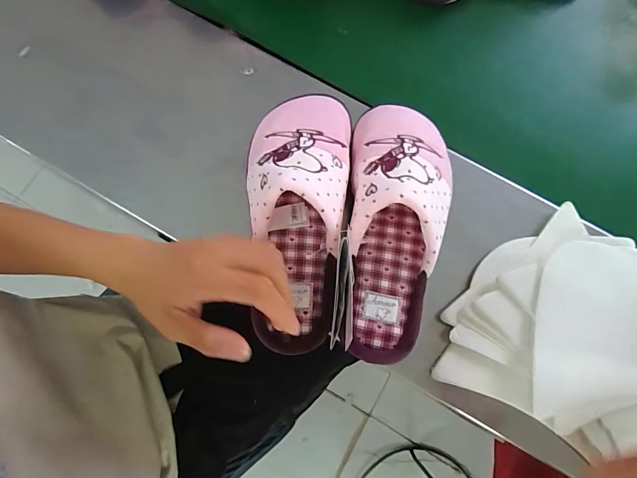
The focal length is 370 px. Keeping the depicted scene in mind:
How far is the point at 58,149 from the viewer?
374 millimetres

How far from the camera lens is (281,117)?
1.234ft

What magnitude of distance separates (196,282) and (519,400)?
312 mm

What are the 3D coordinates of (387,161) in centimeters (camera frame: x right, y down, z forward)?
(6.2, -7.0, 33.7)

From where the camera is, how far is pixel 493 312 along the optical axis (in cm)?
36.0

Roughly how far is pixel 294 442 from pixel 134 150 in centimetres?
89.7

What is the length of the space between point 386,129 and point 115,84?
300 millimetres

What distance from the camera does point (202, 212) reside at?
37.2 cm

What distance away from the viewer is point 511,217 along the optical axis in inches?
15.86

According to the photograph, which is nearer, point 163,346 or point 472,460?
point 163,346

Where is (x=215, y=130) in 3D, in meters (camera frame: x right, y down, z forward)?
(-0.113, -0.117, 0.391)

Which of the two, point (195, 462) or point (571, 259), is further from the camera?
point (195, 462)

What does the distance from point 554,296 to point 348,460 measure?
83.1cm

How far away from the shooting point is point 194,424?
1.390ft

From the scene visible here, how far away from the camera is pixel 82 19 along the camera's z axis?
41.2 cm

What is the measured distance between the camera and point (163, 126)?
392mm

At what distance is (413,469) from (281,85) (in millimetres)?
987

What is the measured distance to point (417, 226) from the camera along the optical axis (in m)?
0.367

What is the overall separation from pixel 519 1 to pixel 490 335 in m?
0.432

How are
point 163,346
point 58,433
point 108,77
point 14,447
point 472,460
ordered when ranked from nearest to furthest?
point 14,447, point 58,433, point 108,77, point 163,346, point 472,460

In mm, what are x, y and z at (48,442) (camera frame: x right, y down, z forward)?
(-245, 184, 318)

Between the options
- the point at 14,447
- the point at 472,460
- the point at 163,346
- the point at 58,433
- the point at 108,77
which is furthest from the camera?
the point at 472,460

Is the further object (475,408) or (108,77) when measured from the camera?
(108,77)
